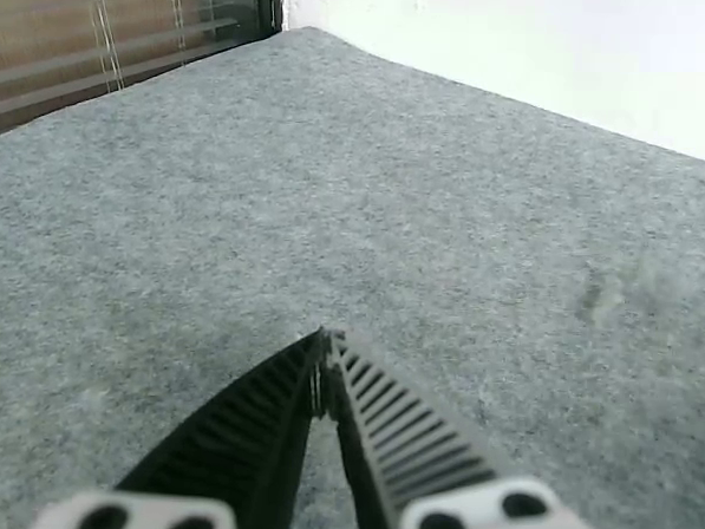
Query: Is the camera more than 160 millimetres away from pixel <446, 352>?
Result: Yes
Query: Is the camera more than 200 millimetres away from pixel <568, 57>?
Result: Yes
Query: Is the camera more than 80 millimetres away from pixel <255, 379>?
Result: Yes
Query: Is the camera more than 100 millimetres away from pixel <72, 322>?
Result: Yes
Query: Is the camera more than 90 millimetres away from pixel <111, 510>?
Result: No
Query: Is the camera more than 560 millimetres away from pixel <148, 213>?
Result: No
